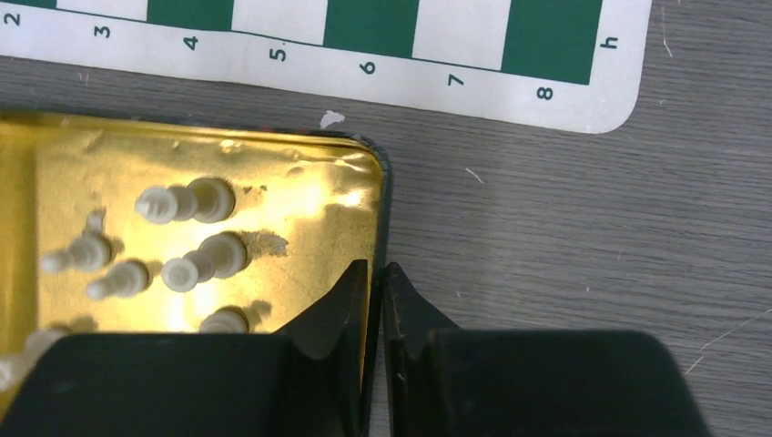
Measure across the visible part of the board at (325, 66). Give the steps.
Actual size: about 22.8 cm
Opposite edges: (93, 66), (641, 66)
Apparent size = 641 - 93 = 548 px
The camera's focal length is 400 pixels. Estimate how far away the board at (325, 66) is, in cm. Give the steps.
Distance from the camera = focal length * actual size / apparent size = 400 * 22.8 / 548 = 16.6 cm
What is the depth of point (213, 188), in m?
0.16
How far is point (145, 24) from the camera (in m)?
0.16
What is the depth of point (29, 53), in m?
0.16
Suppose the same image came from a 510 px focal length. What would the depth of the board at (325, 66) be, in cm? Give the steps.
Distance from the camera = focal length * actual size / apparent size = 510 * 22.8 / 548 = 21.2 cm
